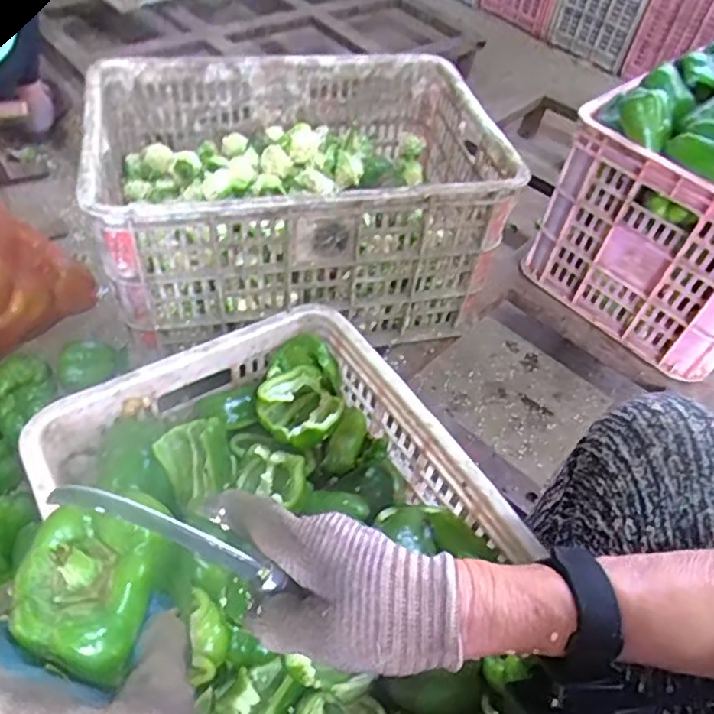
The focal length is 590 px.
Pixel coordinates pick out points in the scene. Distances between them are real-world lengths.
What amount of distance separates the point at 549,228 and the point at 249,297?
0.48 metres

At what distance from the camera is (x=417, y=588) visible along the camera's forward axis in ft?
0.96

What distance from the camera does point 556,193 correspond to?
890mm

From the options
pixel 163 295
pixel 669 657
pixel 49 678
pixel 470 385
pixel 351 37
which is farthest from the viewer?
pixel 351 37

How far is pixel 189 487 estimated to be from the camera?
1.924ft

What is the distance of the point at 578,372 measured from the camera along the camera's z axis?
1080 mm

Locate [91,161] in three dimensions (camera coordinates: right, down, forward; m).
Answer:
(-0.295, -0.217, 0.657)

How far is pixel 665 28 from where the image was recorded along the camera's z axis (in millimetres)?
1526

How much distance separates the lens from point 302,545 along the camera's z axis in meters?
0.29

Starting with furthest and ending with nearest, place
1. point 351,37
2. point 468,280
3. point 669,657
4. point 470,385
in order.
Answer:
point 351,37 > point 470,385 > point 468,280 > point 669,657

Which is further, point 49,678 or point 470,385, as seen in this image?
point 470,385

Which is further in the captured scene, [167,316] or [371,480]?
[167,316]

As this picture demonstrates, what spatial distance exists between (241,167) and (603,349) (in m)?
0.62

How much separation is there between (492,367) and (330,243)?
1.435ft

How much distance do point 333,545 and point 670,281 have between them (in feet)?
2.40

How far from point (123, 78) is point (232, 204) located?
13.19 inches

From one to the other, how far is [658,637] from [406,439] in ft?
1.24

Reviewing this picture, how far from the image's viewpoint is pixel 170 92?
2.741 ft

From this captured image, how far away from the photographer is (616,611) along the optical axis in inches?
11.87

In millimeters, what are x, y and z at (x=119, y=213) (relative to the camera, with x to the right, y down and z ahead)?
(-245, -148, 610)

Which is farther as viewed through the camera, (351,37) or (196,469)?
(351,37)

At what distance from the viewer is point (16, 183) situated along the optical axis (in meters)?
1.19

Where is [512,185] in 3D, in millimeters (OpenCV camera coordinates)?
(187, -206, 709)
